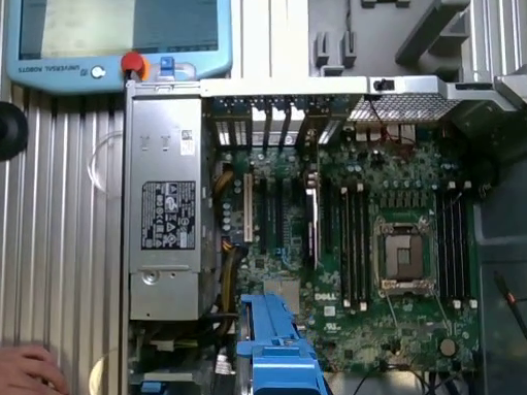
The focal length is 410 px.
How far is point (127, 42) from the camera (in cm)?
53.1
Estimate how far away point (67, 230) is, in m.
0.558
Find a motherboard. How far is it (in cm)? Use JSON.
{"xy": [352, 228], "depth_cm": 51.5}
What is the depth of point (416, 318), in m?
0.511
